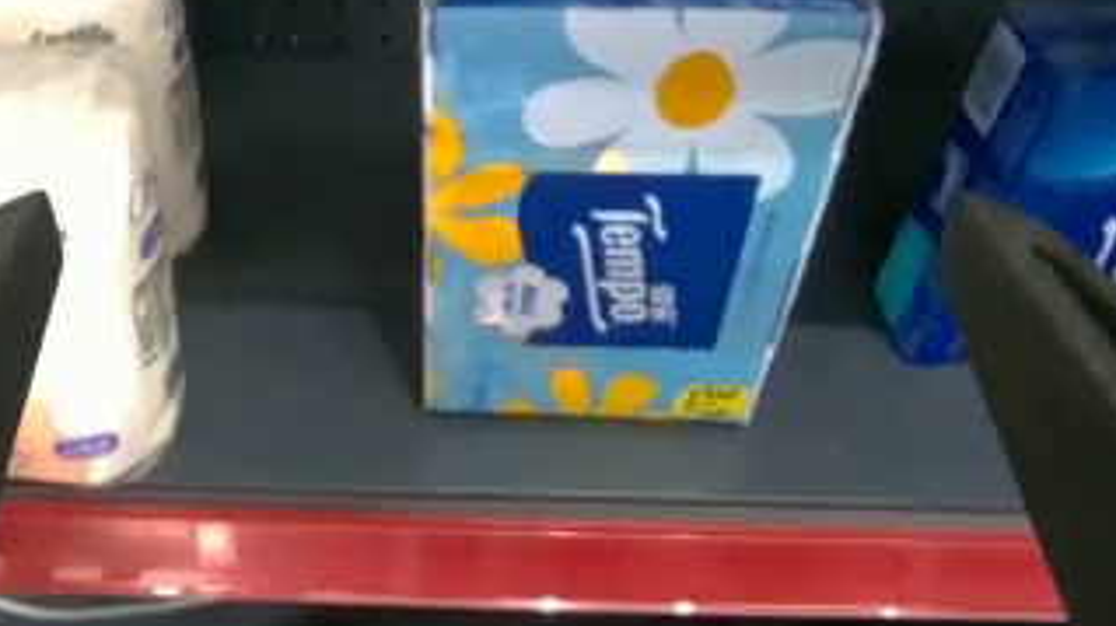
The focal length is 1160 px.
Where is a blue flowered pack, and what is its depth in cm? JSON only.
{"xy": [655, 22], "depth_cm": 33.7}
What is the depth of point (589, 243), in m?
0.399
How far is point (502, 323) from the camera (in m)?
0.430
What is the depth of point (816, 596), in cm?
46.0
